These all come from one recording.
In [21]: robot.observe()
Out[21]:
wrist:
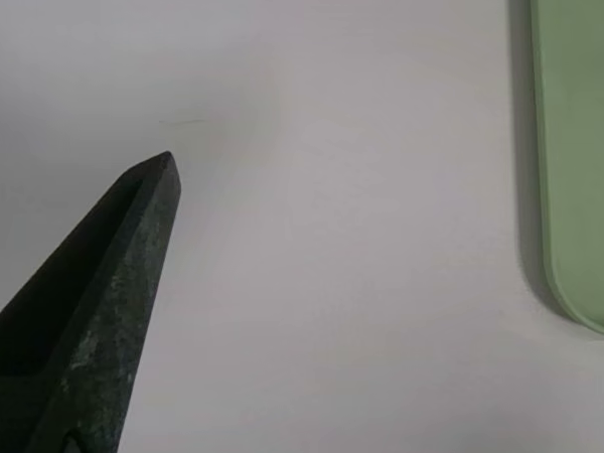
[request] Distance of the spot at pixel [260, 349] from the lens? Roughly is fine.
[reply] It's about 268 mm away.
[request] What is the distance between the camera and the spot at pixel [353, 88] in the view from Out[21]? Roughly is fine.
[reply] Looks like 275 mm.
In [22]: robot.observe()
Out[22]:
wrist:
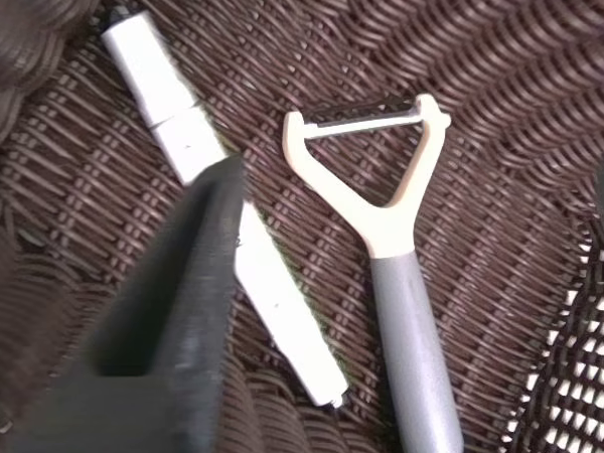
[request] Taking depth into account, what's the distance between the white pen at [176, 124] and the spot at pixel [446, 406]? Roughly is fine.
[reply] Roughly 145 mm.
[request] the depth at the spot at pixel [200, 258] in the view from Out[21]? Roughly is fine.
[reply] 268 mm from the camera.
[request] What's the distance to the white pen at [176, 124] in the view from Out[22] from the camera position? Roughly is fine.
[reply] Depth: 221 mm.
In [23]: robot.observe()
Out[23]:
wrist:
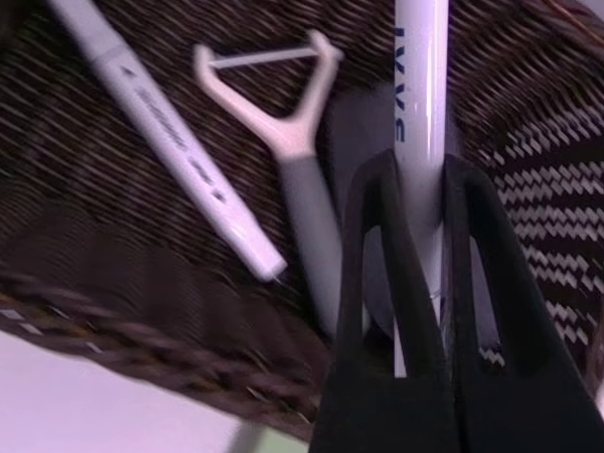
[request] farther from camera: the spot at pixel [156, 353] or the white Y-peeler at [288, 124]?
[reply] Probably the white Y-peeler at [288, 124].
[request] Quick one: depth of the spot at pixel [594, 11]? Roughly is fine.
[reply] Depth: 264 mm.
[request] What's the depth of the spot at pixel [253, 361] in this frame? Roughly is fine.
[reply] Maybe 215 mm.
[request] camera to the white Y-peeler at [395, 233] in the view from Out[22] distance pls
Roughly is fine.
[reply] I'd say 256 mm.
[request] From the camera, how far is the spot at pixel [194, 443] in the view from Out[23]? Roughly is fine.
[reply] Maybe 298 mm.
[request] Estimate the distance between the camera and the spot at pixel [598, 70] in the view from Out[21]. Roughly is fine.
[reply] Estimated at 284 mm.
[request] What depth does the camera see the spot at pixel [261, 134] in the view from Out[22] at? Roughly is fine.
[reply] About 249 mm.
